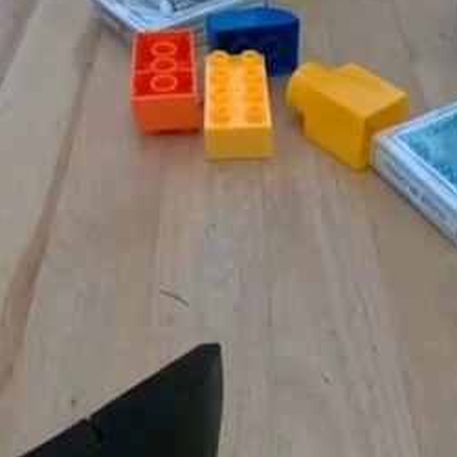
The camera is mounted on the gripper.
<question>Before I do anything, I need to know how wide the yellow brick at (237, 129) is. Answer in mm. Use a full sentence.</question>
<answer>The breadth of the yellow brick at (237, 129) is about 30 millimetres.</answer>
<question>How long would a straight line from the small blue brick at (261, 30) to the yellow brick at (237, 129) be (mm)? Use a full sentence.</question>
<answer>A straight line from the small blue brick at (261, 30) to the yellow brick at (237, 129) would be 76 millimetres long.</answer>
